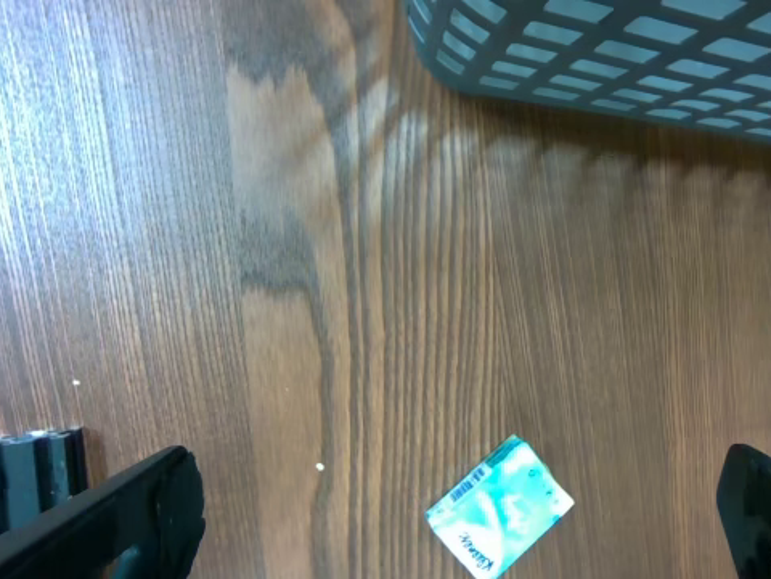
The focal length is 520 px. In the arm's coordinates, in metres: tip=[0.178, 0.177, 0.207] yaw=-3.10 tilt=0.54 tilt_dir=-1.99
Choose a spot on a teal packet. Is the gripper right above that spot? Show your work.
Teal packet: pixel (508, 500)
Going straight down, the gripper lands at: (361, 354)
Error right in the image ≈ 0.085 m
Error up in the image ≈ -0.085 m
Image right, in the arm's axes = (cos(yaw), sin(yaw)) = (cos(-3.10), sin(-3.10)) = (-0.999, -0.042)
Image up, in the arm's axes = (-sin(yaw), cos(yaw)) = (0.042, -0.999)
Move = error right × image right + error up × image up = 0.085 × (-0.999, -0.042) + (-0.085) × (0.042, -0.999) = (-0.088, 0.081) m
New position = tip + move = (0.178, 0.177) + (-0.088, 0.081) = (0.090, 0.258) m
Length of the move = √((-0.088)² + 0.081²) = 0.120 m
Lined up (within 0.02 m)? 0.120 ≥ 0.02, so no
